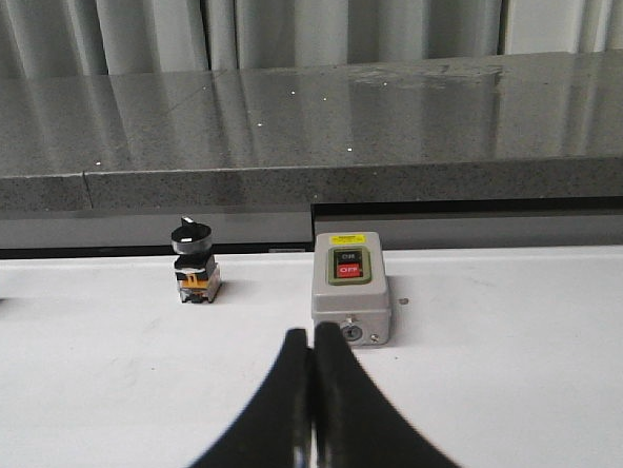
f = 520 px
true distance the point at (x=142, y=145) to the point at (x=78, y=189): 0.099 m
true distance the point at (x=102, y=426) to the point at (x=151, y=223): 0.241 m
true distance the point at (x=355, y=54) to the point at (x=295, y=66): 0.134 m
the point at (x=78, y=189) depth estimate: 0.512 m
lens-to-point at (x=151, y=223) distance: 0.540 m
